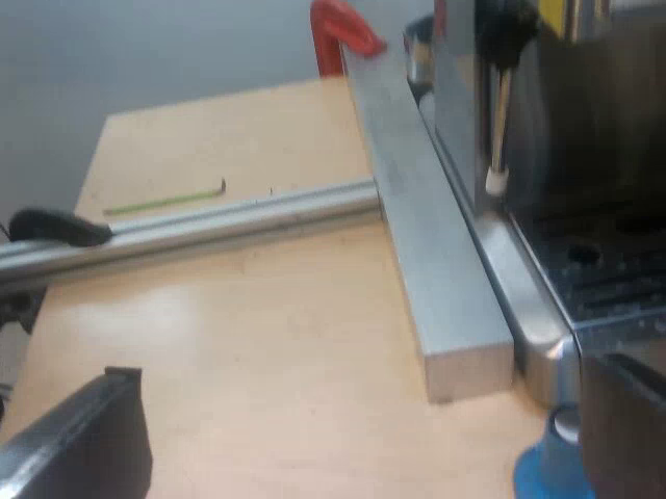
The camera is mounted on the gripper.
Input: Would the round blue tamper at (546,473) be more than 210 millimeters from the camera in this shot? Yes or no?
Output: yes
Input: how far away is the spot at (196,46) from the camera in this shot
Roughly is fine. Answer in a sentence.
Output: From where the picture was taken, the spot at (196,46) is about 1139 millimeters away.
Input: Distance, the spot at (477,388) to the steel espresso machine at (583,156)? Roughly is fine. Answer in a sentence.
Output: The steel espresso machine at (583,156) lies at a distance from the spot at (477,388) of about 162 millimeters.
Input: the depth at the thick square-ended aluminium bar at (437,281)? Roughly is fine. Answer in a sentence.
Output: The depth at the thick square-ended aluminium bar at (437,281) is 393 millimeters.
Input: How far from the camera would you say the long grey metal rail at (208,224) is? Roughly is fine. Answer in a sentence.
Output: Measured from the camera, the long grey metal rail at (208,224) is 506 millimeters away.
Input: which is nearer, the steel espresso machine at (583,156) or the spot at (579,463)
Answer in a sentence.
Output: Of the steel espresso machine at (583,156) and the spot at (579,463), the one in front from the camera's view is the spot at (579,463).
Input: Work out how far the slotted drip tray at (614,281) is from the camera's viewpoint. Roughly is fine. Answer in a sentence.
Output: Along the camera's viewing axis, the slotted drip tray at (614,281) is 366 millimeters out.
